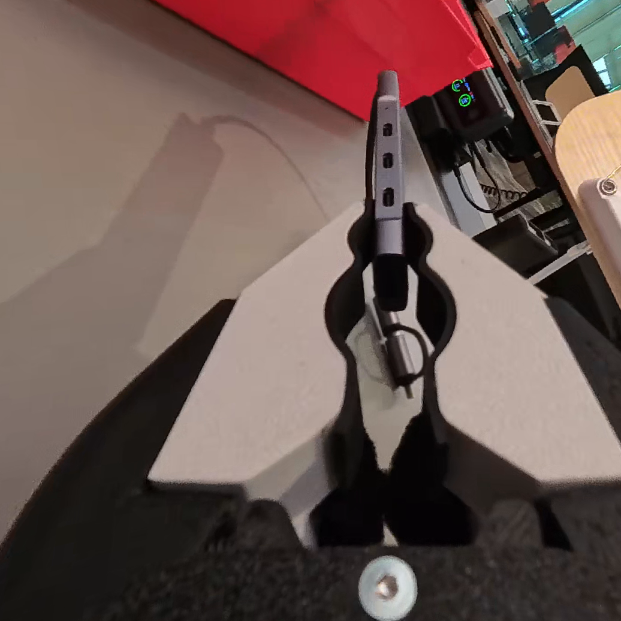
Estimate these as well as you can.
If I'm looking through this camera, how far away is the point at (50, 195) in cm? Roughly is fine.

15

How far does the camera sit from the slim grey USB hub @ (388, 153) in cm? Roughly is fine.

14

Estimate the camera's range to the point at (440, 272). Give it in cm. Roughly is fine.

10

Distance of the slim grey USB hub @ (388, 153) relative to the point at (5, 505) in cm? Roughly is fine.

13

Guess how far the point at (5, 505) is from the lens. Give it in cm. Roughly is fine.

12

